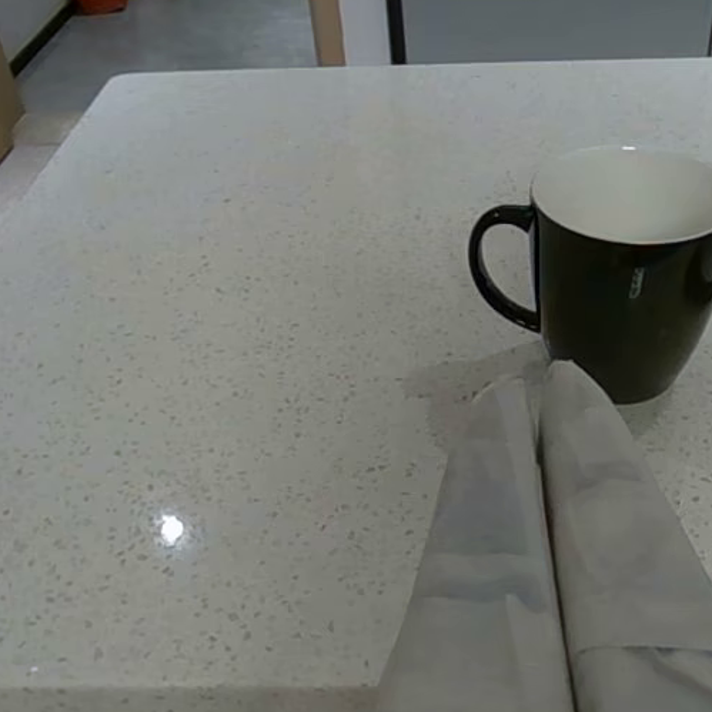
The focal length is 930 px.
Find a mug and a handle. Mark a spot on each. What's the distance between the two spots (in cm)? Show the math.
Mug: pixel (628, 216), depth ≈ 45.4 cm
Handle: pixel (514, 213), depth ≈ 42.7 cm
Difference in the image plane ≈ 5.7 cm
Depth difference = 45.4 − 42.7 = 2.7 cm
Total distance = √(difference in the image plane² + depth difference²) = √(5.7² + 2.7²) = 6.3 cm
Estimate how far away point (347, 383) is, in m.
0.477
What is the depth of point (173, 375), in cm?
48.5
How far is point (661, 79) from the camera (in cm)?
75.9
